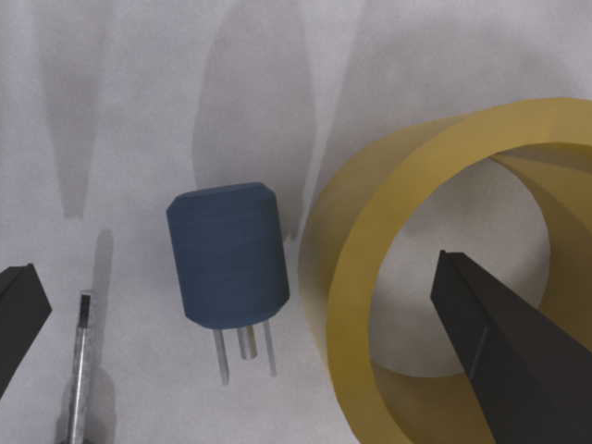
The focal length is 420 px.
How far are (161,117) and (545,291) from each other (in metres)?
0.136

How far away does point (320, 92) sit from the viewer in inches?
5.02

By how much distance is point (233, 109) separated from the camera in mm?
125

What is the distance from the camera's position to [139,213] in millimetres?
126

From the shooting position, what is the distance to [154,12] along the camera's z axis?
119 millimetres

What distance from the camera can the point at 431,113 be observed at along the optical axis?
0.132 metres

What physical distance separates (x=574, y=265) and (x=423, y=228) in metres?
0.047

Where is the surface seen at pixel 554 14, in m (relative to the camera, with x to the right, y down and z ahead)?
(0.079, -0.064, 0.133)

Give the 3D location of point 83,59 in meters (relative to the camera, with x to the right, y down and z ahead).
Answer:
(-0.060, -0.046, 0.118)

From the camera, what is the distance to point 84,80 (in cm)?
11.9

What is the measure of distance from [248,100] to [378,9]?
1.85 inches

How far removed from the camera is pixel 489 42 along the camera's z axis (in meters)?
0.131

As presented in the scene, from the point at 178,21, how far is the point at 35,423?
130 mm

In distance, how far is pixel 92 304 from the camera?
118 mm
